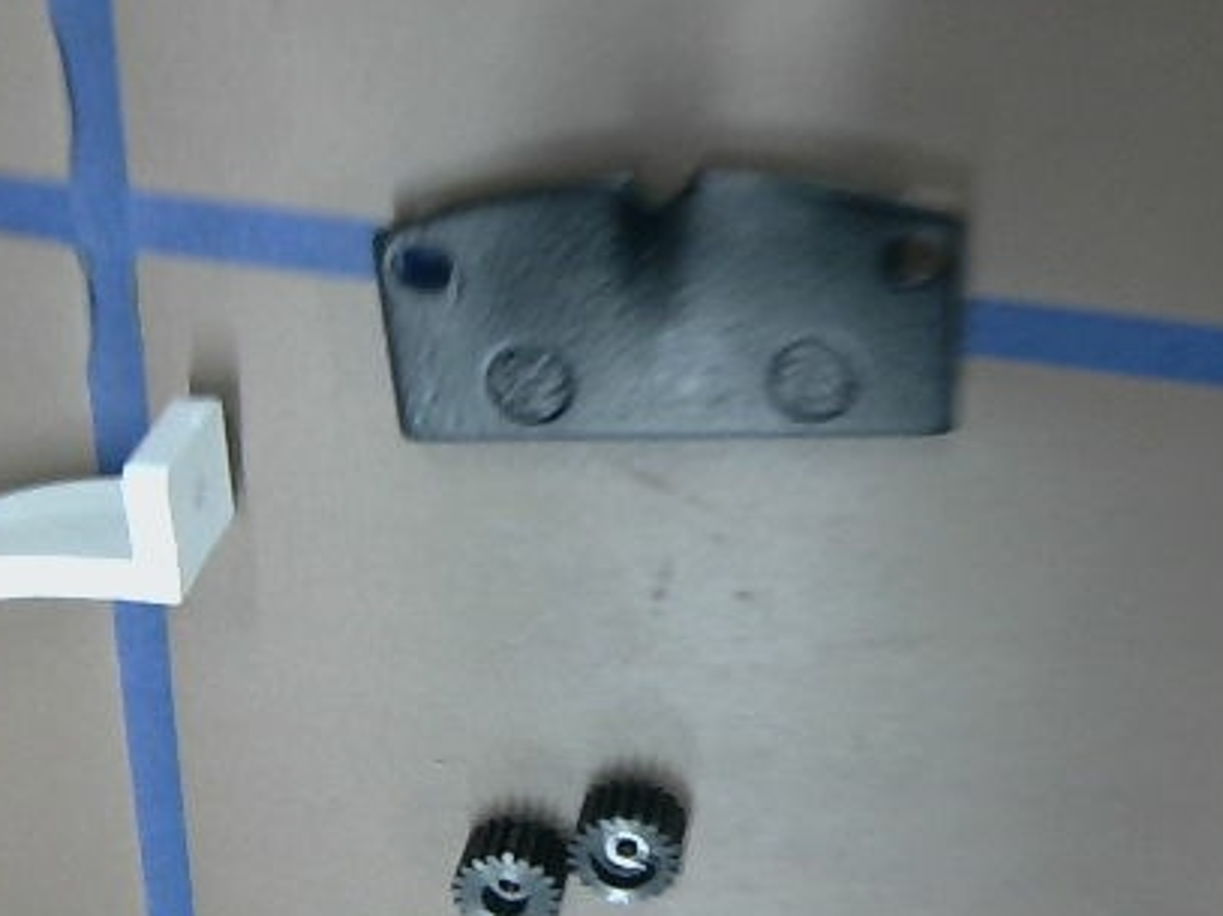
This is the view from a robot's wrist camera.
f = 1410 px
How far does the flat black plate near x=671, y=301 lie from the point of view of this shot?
The distance from the camera to the flat black plate near x=671, y=301 is 19.3 cm.
